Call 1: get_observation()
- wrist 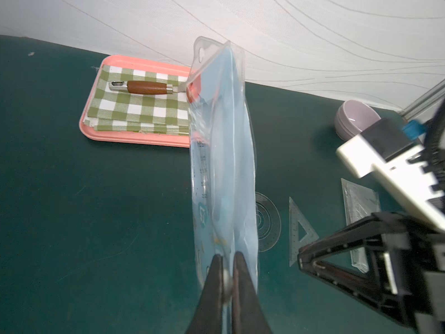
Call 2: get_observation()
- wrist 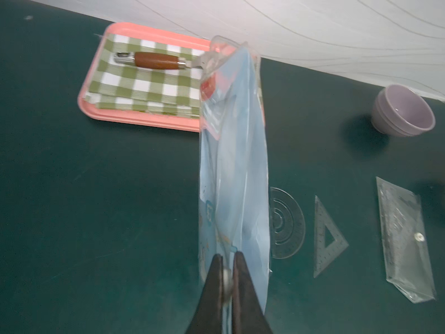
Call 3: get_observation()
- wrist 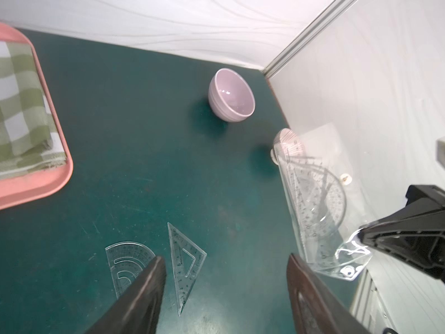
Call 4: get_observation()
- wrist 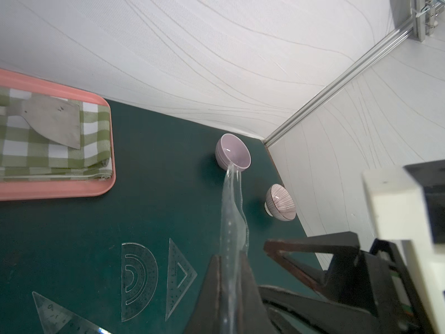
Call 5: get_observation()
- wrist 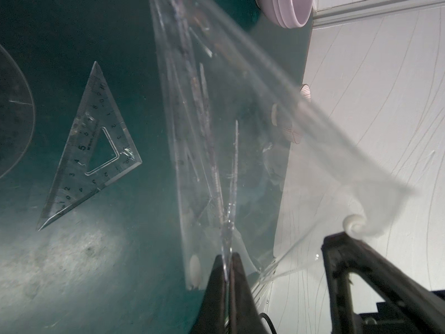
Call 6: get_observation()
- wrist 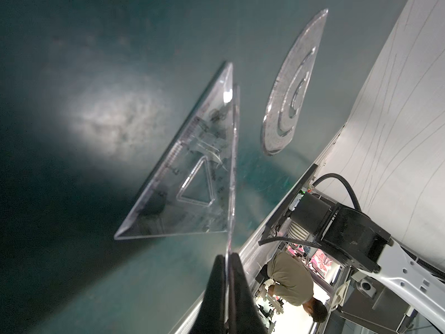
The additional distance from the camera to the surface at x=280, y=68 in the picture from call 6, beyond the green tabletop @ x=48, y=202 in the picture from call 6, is 5.1 cm.
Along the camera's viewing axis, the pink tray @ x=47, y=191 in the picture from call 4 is 28.1 cm out.
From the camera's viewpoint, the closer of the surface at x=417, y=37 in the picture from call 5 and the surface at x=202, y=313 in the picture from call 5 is the surface at x=202, y=313 in the picture from call 5.
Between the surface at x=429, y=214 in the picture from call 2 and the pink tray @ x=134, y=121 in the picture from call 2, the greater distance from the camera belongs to the surface at x=429, y=214 in the picture from call 2.
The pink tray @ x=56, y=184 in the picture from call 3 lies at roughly 22.3 cm from the camera.
